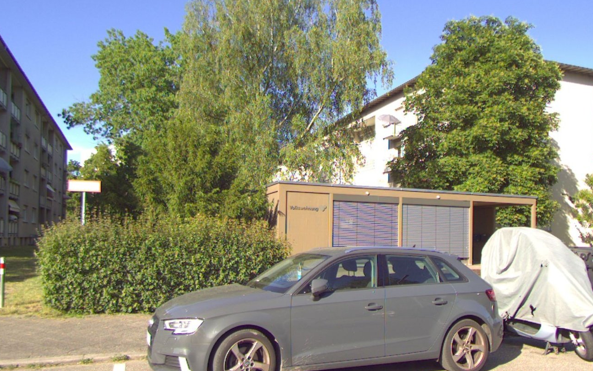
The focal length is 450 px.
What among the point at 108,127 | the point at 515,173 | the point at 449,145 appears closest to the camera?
the point at 515,173

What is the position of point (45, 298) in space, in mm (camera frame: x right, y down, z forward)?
(-4527, 1954, 7841)

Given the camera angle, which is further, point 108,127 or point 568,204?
point 108,127

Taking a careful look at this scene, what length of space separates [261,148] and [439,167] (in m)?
10.7

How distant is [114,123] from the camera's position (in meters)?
33.5

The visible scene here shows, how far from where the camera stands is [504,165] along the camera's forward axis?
79.2ft

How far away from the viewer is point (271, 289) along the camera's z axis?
4.52 m

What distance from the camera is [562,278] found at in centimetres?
608

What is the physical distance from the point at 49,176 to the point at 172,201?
130 ft

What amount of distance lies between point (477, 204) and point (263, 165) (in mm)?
10150

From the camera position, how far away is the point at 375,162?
40.9 meters

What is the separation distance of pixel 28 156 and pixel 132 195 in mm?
26771

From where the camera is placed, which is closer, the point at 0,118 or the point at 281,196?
the point at 281,196

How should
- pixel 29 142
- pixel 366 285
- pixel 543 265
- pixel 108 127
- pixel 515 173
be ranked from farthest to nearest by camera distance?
pixel 29 142 > pixel 108 127 > pixel 515 173 > pixel 543 265 > pixel 366 285

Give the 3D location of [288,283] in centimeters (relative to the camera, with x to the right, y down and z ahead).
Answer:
(-8, 96, 457)

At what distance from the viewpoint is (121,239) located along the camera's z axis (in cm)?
819

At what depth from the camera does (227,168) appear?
15.0m

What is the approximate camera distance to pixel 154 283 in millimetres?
8383

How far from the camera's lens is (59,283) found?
25.8ft

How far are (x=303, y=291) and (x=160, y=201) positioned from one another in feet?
36.5

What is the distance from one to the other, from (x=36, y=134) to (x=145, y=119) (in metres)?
13.3

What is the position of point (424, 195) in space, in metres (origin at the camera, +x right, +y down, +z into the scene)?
(4.75, 0.39, 17.03)

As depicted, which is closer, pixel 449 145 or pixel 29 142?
pixel 449 145
